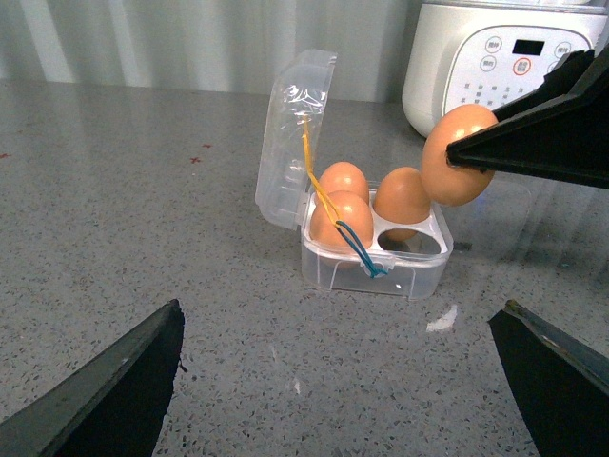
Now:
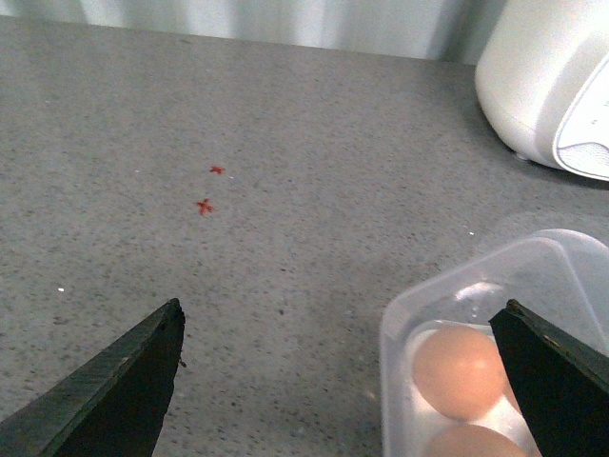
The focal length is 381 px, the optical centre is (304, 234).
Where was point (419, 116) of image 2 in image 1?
[362, 126]
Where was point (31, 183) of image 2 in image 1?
[78, 148]
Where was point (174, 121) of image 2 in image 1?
[180, 126]
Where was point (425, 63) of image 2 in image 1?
[374, 103]
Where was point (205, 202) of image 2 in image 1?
[195, 158]
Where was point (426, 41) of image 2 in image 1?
[374, 87]
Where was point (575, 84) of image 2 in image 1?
[445, 75]
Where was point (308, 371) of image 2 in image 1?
[251, 222]
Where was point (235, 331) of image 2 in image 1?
[205, 206]
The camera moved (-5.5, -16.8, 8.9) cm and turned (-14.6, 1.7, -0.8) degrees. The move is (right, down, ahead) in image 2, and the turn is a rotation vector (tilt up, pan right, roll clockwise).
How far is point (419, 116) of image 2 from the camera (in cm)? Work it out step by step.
In image 1: (362, 126)
Lens distortion: small
With the camera's turn undone = (362, 126) rotated by (14.6, -1.7, 0.8) degrees = (359, 12)
Shift in y = 12 - 116 = -104 px
Pixels from centre = 12 - 234 = -222 px
Depth = (focal length · move down - pixels from centre · move ahead) / shift = (381 · (-16.8) - (-222) · 8.9) / (-104) = (-6400.8 - (-1975.8)) / (-104) = -4425 / (-104) = 42.5 cm
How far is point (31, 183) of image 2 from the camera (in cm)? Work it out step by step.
In image 1: (78, 148)
Lens distortion: small
With the camera's turn undone = (78, 148) rotated by (14.6, -1.7, 0.8) degrees = (41, 30)
Shift in y = 30 - 183 = -153 px
Pixels from centre = 30 - 234 = -204 px
Depth = (focal length · move down - pixels from centre · move ahead) / shift = (381 · (-16.8) - (-204) · 8.9) / (-153) = (-6400.8 - (-1815.6)) / (-153) = -4585.2 / (-153) = 30.0 cm
